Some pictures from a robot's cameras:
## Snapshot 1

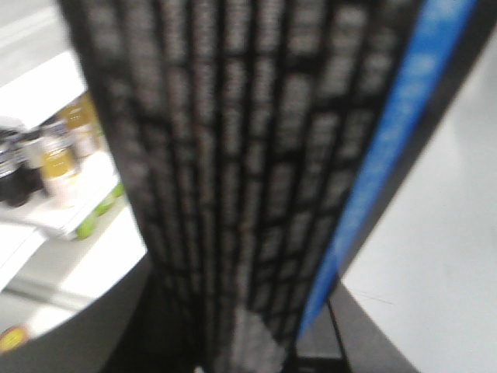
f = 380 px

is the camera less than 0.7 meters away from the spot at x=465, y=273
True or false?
False.

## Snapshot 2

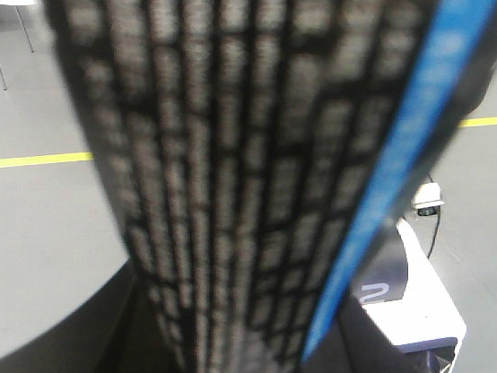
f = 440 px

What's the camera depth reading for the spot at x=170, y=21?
Approx. 0.045 meters.

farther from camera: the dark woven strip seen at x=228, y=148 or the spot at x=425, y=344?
The spot at x=425, y=344.

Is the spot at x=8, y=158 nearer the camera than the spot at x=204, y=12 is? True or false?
False.

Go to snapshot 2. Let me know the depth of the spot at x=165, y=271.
Approx. 0.066 meters.

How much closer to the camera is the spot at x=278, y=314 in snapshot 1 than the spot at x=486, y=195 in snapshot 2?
1.618 meters.

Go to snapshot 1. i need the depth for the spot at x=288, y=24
Approx. 0.041 meters.

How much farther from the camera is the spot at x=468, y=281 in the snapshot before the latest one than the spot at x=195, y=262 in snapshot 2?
1.305 meters.

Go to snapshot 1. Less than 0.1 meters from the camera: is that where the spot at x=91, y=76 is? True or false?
True.

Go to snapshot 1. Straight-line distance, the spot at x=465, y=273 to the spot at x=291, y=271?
Approx. 1.596 meters.

